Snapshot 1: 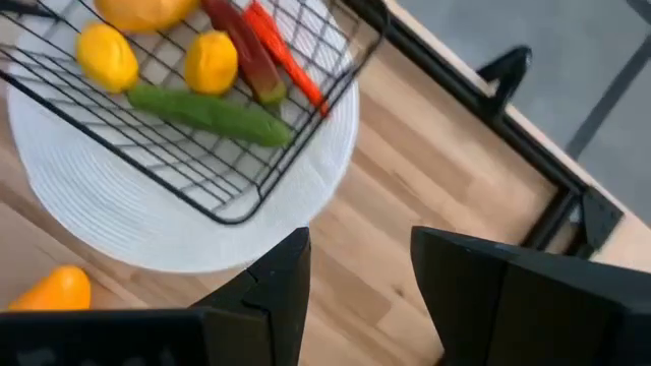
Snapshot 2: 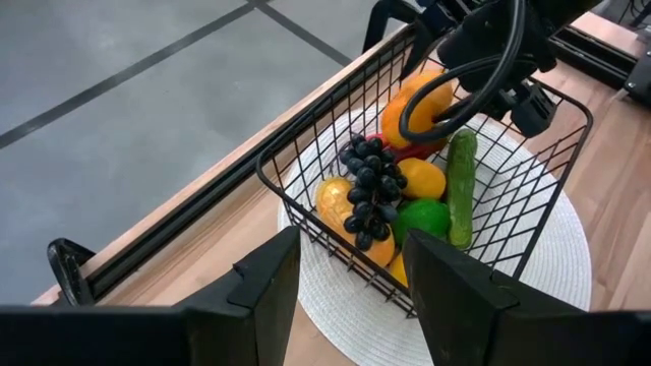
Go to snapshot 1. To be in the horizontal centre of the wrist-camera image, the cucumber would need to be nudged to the right.
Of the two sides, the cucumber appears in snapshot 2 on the right.
